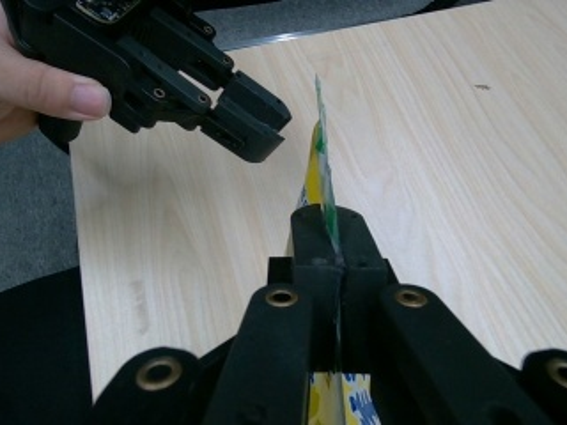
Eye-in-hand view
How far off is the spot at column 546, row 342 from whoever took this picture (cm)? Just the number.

26.7

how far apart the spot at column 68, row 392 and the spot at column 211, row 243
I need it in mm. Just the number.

174

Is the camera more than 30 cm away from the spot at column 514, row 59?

Yes.

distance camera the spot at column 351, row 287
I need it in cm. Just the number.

7.9

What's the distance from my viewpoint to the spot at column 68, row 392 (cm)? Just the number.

31.5

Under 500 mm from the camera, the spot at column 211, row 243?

Yes.

